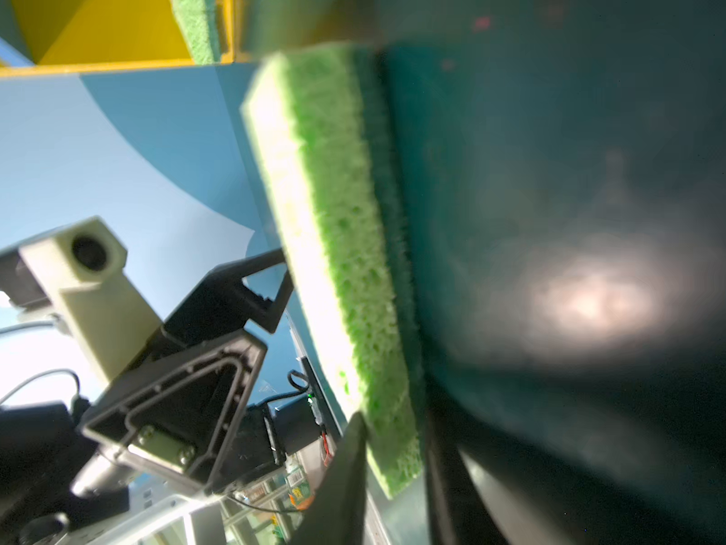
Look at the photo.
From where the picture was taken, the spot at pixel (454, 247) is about 64 millimetres away.
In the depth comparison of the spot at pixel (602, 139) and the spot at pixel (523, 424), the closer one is the spot at pixel (602, 139).
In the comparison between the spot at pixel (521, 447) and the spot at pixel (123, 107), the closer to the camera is the spot at pixel (521, 447).
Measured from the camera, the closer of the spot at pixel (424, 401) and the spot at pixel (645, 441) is the spot at pixel (645, 441).
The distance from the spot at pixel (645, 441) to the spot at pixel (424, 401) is 64 millimetres.
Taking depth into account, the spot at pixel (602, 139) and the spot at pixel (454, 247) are 34 millimetres apart.
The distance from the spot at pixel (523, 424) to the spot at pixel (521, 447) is 7 millimetres.
